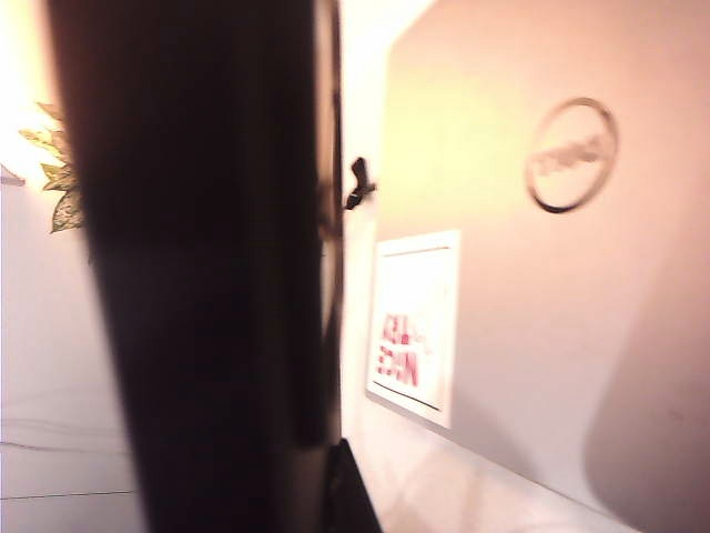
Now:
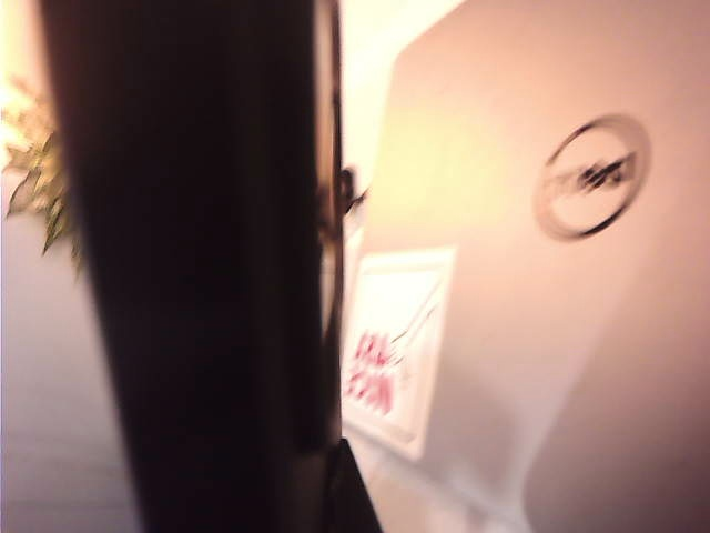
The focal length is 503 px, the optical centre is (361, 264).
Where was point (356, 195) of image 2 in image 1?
[369, 184]
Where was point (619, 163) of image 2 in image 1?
[594, 141]
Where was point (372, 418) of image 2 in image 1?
[402, 391]
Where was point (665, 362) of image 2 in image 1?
[643, 323]
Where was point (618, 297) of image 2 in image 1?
[601, 266]
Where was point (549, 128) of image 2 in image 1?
[531, 110]
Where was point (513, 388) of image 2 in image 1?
[519, 355]
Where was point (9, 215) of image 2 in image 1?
[53, 230]
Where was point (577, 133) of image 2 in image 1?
[553, 115]
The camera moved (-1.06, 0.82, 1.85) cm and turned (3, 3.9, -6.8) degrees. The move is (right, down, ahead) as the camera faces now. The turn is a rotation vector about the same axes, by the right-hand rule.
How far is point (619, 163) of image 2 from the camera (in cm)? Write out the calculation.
Match in image 1: (594, 141)
Lens distortion: small
With the camera's turn undone = (594, 141) rotated by (-3, -3.9, 6.8) degrees = (562, 197)
Shift in x = 562 - 619 = -57 px
Pixels from centre = 562 - 361 = 201 px
Depth = (focal length × move right - pixels from centre × move ahead) / shift = (503 × (-1.06) - 201 × 1.85) / (-57) = (-533.18 - 371.85) / (-57) = -905.03 / (-57) = 15.9 cm
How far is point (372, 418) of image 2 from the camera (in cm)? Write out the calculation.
Match in image 1: (402, 391)
Lens distortion: small
With the camera's turn undone = (402, 391) rotated by (-3, -3.9, 6.8) degrees = (351, 421)
Shift in x = 351 - 372 = -21 px
Pixels from centre = 351 - 361 = -10 px
Depth = (focal length × move right - pixels from centre × move ahead) / shift = (503 × (-1.06) - (-10) × 1.85) / (-21) = (-533.18 - (-18.5)) / (-21) = -514.68 / (-21) = 24.5 cm
